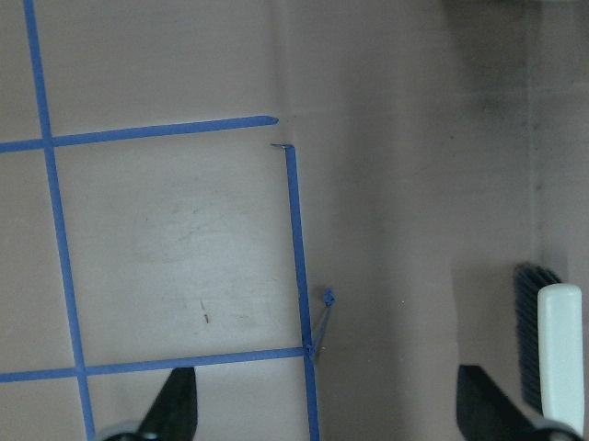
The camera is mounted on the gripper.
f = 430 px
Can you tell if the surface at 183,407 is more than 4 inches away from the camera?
Yes.
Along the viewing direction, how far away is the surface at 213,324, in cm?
Approximately 44.5 centimetres.
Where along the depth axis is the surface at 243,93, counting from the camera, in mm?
Approximately 422 millimetres.
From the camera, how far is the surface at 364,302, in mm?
Approximately 442 millimetres.
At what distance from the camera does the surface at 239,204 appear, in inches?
Approximately 17.0 inches.
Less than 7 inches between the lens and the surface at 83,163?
No.
